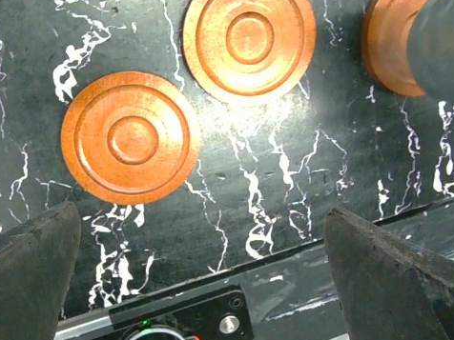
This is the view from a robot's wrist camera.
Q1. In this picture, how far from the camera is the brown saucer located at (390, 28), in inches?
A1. 13.8 inches

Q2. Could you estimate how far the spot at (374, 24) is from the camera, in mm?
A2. 348 millimetres

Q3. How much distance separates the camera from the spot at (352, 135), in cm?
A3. 38.9 centimetres

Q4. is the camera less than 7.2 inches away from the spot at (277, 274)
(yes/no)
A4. no

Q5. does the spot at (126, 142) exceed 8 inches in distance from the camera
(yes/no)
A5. yes

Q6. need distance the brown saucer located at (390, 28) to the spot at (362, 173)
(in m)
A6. 0.136 metres

